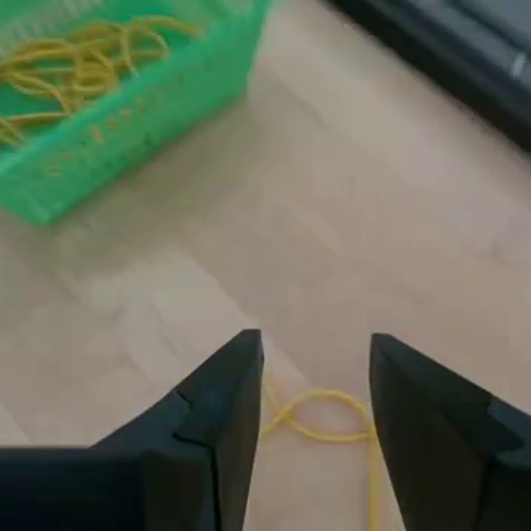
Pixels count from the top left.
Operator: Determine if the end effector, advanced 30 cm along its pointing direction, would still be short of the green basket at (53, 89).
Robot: No
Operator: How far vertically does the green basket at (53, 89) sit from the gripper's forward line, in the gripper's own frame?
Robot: 5.6 cm up
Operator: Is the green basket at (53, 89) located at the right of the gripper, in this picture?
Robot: No
